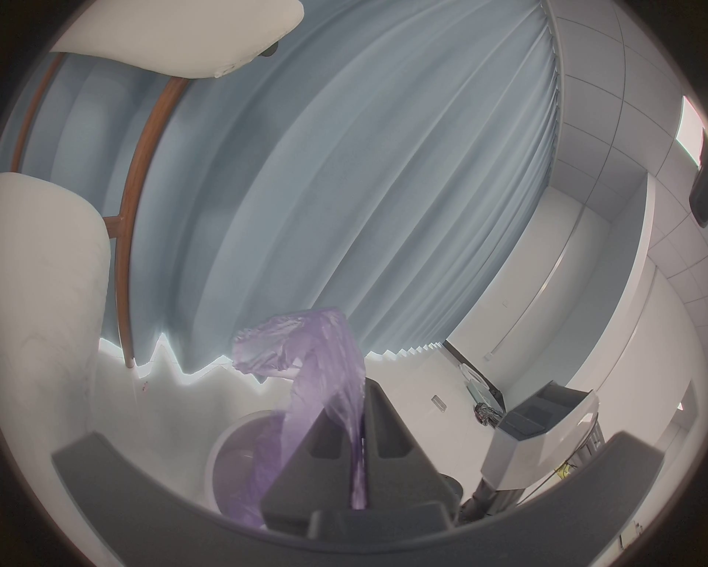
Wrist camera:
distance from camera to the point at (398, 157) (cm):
34.9
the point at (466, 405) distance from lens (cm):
118.6
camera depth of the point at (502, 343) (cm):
194.0
